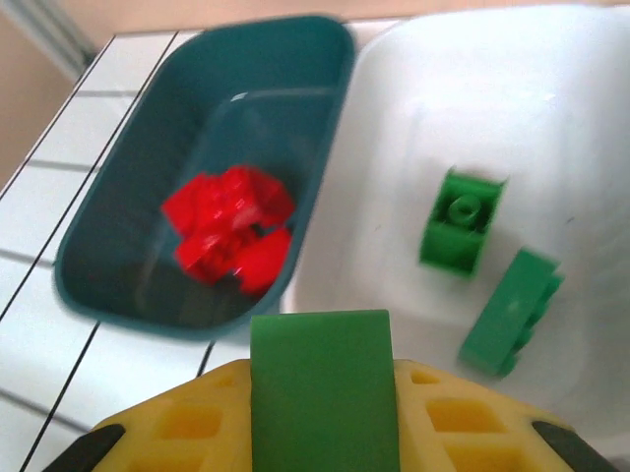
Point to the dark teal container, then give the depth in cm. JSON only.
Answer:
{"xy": [108, 211], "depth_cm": 27.1}

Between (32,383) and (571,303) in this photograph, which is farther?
(32,383)

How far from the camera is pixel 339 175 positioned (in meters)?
0.23

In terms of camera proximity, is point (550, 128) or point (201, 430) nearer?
point (201, 430)

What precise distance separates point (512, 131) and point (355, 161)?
0.11m

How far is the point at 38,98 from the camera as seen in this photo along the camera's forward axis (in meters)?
0.49

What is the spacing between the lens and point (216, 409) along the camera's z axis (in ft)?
0.23

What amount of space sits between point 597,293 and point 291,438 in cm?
20.3

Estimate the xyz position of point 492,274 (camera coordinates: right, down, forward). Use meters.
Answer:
(0.105, 0.020, 0.228)

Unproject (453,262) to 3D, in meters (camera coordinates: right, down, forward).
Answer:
(0.076, 0.012, 0.211)

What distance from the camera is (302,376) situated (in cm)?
8.1

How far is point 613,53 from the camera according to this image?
215 mm

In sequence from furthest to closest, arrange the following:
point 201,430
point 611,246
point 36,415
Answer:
point 36,415 > point 611,246 > point 201,430

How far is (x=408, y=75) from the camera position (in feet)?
0.90

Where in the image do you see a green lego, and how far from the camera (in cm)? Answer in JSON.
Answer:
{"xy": [320, 379], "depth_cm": 8.0}

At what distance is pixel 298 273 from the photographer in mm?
190

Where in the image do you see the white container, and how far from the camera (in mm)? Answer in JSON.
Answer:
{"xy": [394, 128], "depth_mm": 290}

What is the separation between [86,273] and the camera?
0.822 feet

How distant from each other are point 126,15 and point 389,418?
0.54 meters

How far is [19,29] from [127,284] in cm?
39.9
